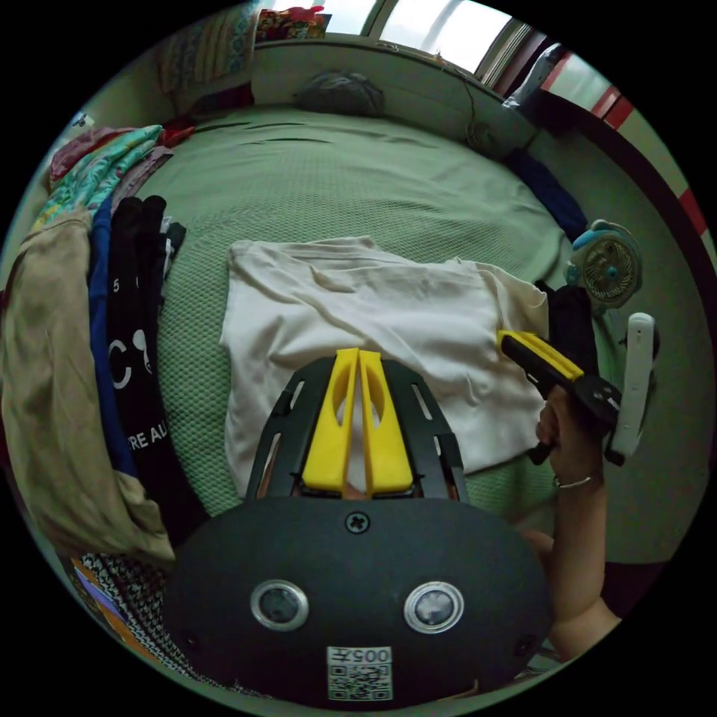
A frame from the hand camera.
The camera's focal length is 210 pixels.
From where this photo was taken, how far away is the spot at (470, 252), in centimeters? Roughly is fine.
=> Roughly 32 centimeters.
